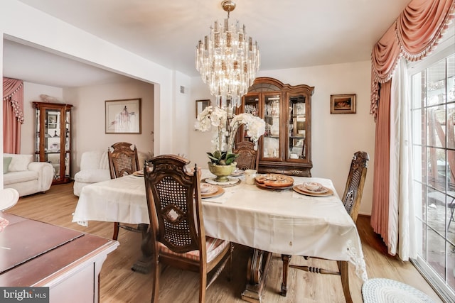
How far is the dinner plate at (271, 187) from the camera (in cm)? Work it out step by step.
Edges: (255, 184), (292, 186)
Real size: about 29.7 cm
Apparent size = sqrt((292 - 255)^2 + (186 - 184)^2) = 37 px
Focal length: about 210 px
Depth = focal length * real size / apparent size = 210 * 29.7 / 37 = 168.6 cm
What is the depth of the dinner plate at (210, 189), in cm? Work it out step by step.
Edges: (200, 188), (218, 188)
Real size: about 13.2 cm
Apparent size = 218 - 200 = 18 px
Depth = focal length * real size / apparent size = 210 * 13.2 / 18 = 154.0 cm
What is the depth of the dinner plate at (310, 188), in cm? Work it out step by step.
Edges: (295, 185), (329, 189)
Real size: about 25.2 cm
Apparent size = sqrt((329 - 295)^2 + (189 - 185)^2) = 34 px
Depth = focal length * real size / apparent size = 210 * 25.2 / 34 = 155.6 cm
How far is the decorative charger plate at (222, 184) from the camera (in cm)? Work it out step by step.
Edges: (202, 181), (240, 179)
Real size: about 34.3 cm
Apparent size = sqrt((240 - 202)^2 + (181 - 179)^2) = 38 px
Depth = focal length * real size / apparent size = 210 * 34.3 / 38 = 189.6 cm
